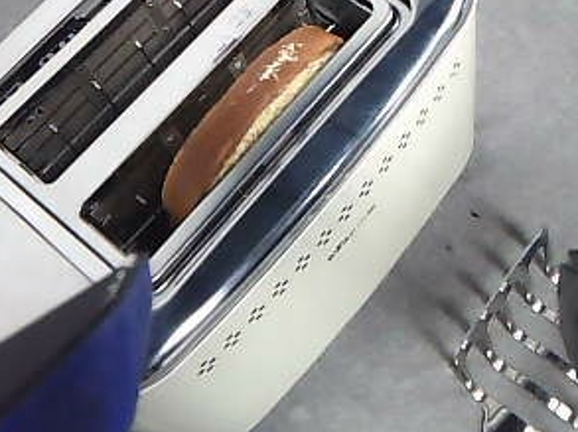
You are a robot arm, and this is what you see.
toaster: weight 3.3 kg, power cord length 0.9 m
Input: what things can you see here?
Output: a toaster, a piece of bread, a metal rack-like thing and a blue object at the edge
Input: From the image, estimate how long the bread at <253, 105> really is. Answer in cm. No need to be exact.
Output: I'd say 10 centimeters.
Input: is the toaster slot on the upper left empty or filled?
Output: empty
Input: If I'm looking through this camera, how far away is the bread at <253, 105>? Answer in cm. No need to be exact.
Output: Around 36 centimeters.
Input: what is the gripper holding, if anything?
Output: it doesn't look like it's holding anything.
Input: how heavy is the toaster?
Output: 3.3 kg
